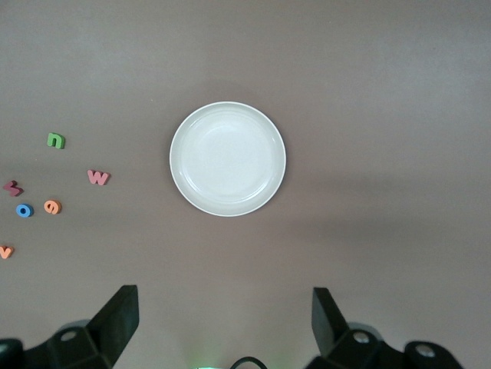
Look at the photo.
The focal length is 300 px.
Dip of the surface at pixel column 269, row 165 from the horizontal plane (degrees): 22
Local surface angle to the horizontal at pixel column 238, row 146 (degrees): 1
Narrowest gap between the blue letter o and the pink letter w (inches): 4.9
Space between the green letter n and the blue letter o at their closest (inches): 4.7
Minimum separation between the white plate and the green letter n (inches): 7.4
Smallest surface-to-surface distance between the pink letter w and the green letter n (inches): 2.3
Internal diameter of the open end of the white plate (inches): 7.3
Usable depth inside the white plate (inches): 0.7
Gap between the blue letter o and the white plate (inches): 10.9
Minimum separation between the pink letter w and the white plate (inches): 4.6
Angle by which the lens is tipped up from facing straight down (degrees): 14
